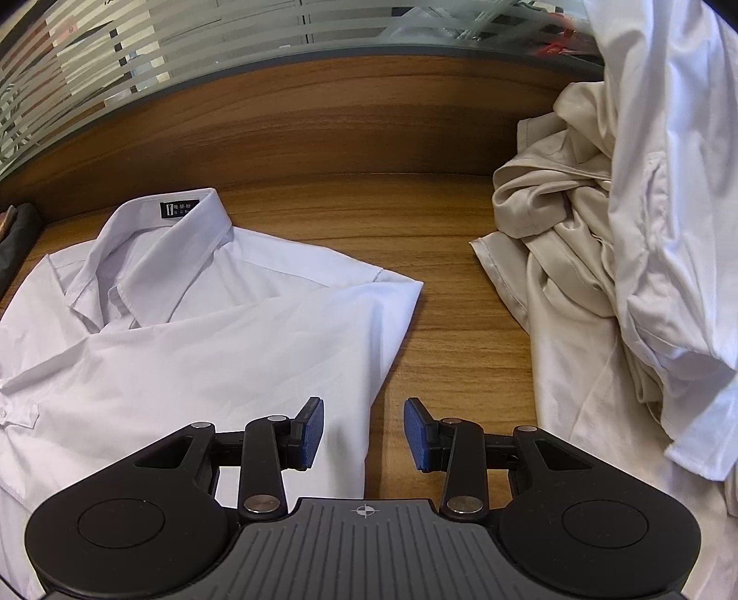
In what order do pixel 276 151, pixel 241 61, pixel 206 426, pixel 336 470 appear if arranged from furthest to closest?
1. pixel 276 151
2. pixel 241 61
3. pixel 336 470
4. pixel 206 426

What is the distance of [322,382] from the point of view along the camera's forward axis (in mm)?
189

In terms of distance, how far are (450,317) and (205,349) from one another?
0.536 ft

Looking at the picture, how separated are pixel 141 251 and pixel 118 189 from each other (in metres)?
0.18

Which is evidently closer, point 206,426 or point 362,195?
point 206,426

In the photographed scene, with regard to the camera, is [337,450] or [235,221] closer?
[337,450]

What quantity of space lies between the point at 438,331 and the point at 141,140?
39.9cm

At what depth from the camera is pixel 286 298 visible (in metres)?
0.23

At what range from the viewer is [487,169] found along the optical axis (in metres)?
0.32

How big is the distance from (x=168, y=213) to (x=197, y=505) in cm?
34.6

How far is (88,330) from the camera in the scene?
225mm

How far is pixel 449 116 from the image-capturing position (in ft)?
0.91

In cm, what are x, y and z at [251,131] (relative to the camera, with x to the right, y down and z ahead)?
(-12.2, -19.5, 30.7)

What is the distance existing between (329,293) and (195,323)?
0.10 m

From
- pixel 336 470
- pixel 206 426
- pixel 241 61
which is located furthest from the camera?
pixel 241 61

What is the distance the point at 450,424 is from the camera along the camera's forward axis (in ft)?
0.30

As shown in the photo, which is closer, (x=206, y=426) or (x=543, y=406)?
(x=206, y=426)

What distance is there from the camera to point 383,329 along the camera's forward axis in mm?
212

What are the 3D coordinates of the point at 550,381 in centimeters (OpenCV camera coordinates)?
(10.7, 3.7, 18.2)

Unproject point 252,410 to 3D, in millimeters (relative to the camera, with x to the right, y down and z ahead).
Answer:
(-66, 51, 183)

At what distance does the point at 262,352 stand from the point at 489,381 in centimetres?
13.9

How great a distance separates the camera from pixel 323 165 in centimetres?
33.7

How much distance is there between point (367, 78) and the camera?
0.26 metres
